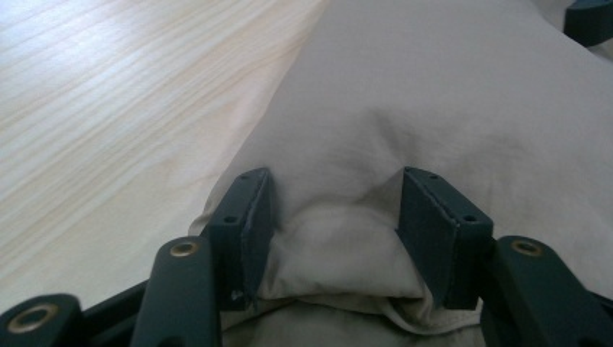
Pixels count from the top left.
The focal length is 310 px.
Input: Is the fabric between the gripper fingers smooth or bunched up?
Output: Bunched up and wrinkled
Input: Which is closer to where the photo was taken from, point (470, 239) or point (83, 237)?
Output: Between point (470, 239) and point (83, 237), the one closer to the camera is point (470, 239).
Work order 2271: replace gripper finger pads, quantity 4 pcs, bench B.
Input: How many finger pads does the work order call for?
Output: 4 pcs
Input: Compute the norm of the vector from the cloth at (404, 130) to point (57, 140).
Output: The distance separating the cloth at (404, 130) and point (57, 140) is roughly 14.0 centimetres.
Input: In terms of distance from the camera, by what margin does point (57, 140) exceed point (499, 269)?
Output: Compared with point (499, 269), point (57, 140) is farther from the lens by 6.5 centimetres.
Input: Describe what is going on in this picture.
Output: A black two-fingered robot gripper is positioned over a piece of greyish-brown fabric, with a finger on each side of a bunched part of it. The fabric lies on a pale surface with a wood-grain pattern. Part of another dark object shows at the top right corner.
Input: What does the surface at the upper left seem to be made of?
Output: It seems to be light-coloured wood or a wood-look laminate.
